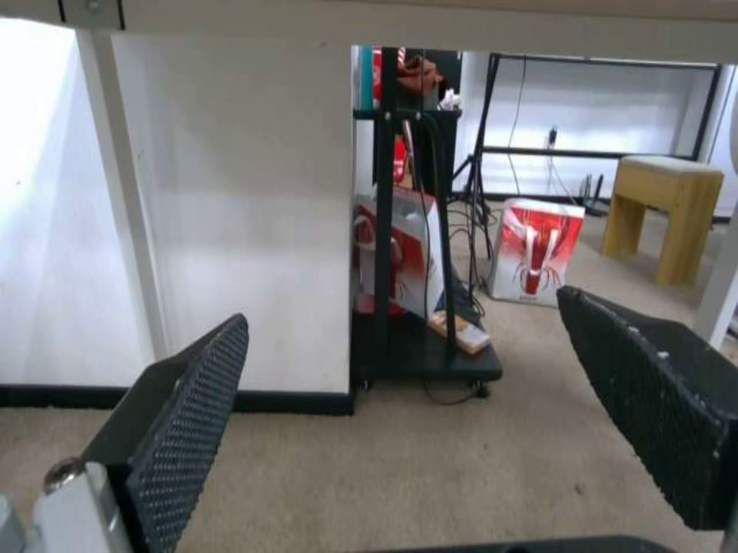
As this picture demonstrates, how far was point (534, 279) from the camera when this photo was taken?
1461 millimetres

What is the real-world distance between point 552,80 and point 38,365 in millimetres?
3035

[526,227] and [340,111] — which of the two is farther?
[526,227]

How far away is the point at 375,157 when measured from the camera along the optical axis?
53.80 inches

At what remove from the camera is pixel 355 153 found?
35.85 inches

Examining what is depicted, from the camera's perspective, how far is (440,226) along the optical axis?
0.958 metres

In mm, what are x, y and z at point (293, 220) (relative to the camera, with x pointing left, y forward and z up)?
(171, 813, 107)

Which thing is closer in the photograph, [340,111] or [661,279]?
[340,111]

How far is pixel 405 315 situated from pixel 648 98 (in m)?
2.691

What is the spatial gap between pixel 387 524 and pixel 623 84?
9.929ft

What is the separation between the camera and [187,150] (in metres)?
0.761

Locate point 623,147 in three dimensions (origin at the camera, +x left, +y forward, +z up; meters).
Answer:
(-1.913, 2.824, 0.796)

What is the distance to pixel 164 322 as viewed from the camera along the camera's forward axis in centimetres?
87.7

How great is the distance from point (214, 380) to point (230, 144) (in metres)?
0.752

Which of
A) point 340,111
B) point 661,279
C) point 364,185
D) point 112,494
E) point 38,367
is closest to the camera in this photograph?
point 112,494

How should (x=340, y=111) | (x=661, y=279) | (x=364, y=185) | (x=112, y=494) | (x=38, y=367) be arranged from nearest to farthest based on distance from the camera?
(x=112, y=494), (x=340, y=111), (x=38, y=367), (x=364, y=185), (x=661, y=279)

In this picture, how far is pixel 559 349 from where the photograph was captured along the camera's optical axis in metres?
1.262

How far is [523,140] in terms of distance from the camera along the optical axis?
110.06 inches

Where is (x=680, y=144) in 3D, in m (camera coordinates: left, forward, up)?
(-2.320, 2.783, 0.804)

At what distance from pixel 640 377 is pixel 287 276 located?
0.809 m

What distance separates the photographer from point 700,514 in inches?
2.79

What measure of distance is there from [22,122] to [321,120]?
60.4cm

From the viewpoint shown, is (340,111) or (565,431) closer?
(340,111)
